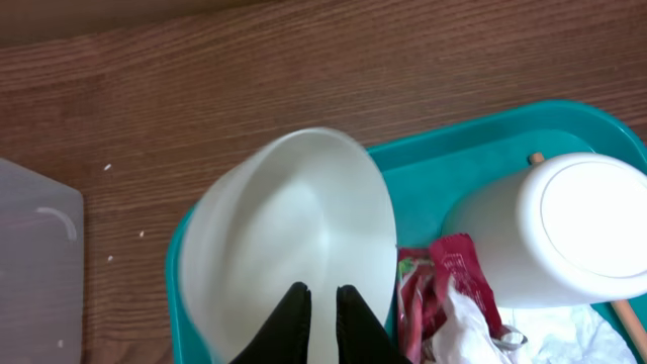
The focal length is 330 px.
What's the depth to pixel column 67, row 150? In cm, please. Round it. 26cm or so.
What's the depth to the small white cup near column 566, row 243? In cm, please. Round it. 12cm or so.
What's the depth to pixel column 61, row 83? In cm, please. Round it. 28cm or so.
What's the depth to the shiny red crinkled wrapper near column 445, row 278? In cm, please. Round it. 16cm or so.
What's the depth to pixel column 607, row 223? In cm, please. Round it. 12cm or so.
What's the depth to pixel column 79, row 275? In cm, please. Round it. 22cm or so.
